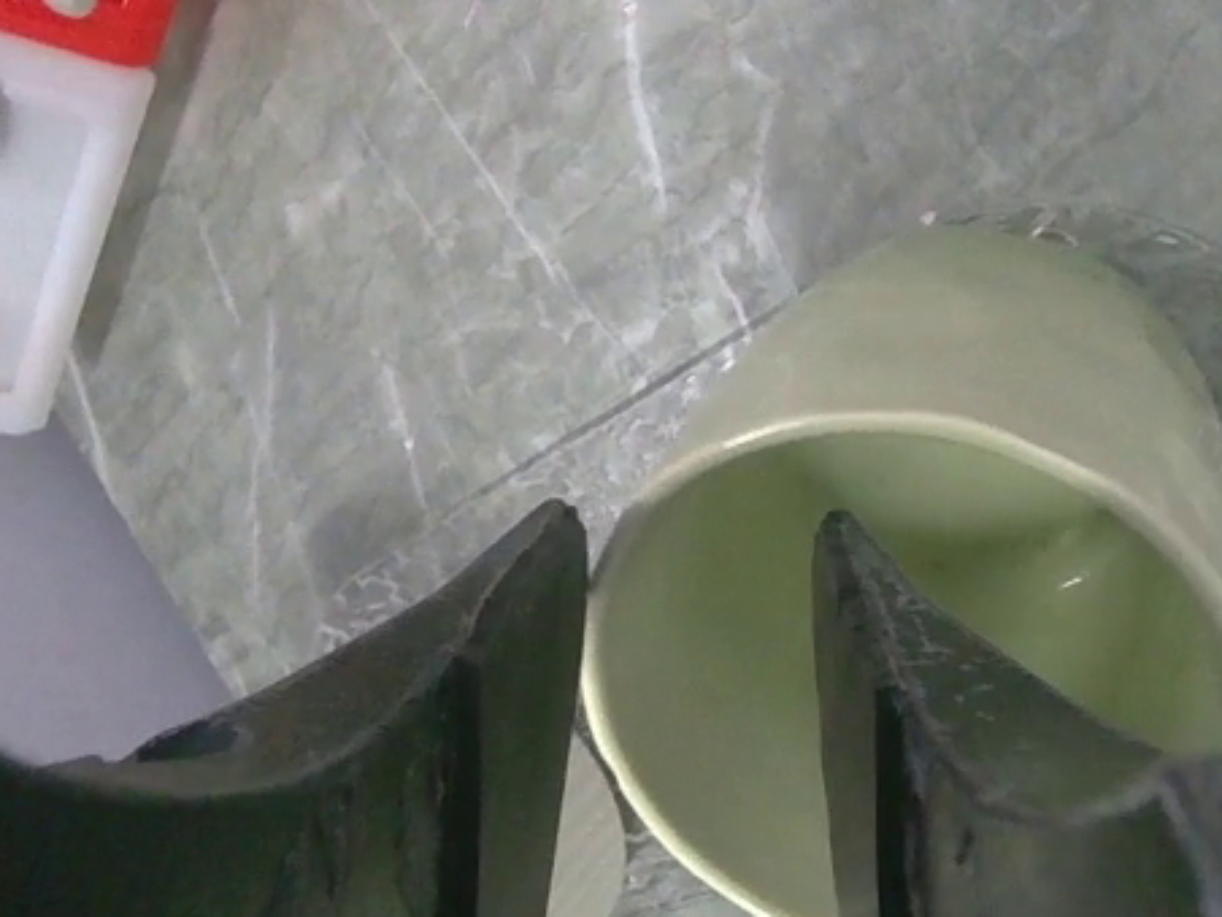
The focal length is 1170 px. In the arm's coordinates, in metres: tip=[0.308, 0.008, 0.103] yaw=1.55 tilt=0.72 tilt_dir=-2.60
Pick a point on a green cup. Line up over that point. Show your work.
Green cup: pixel (961, 409)
Where the gripper would land: (930, 347)
Gap right in the image ≈ 0.034 m
Gap up in the image ≈ 0.021 m (as if seen from straight overhead; perspective puts the point's pixel below the landing spot)
Image right, in the arm's axes = (cos(yaw), sin(yaw)) = (cos(1.55), sin(1.55)) = (0.021, 1.000)
Image up, in the arm's axes = (-sin(yaw), cos(yaw)) = (-1.000, 0.021)
Move = gap right × image right + gap up × image up = 0.034 × (0.021, 1.000) + 0.021 × (-1.000, 0.021) = (-0.020, 0.034) m
Target = tip + move = (0.308, 0.008) + (-0.020, 0.034) = (0.288, 0.042) m
Distance to move = √((-0.020)² + 0.034²) = 0.039 m
Already lined up (within 0.02 m)? 0.039 ≥ 0.02, so no
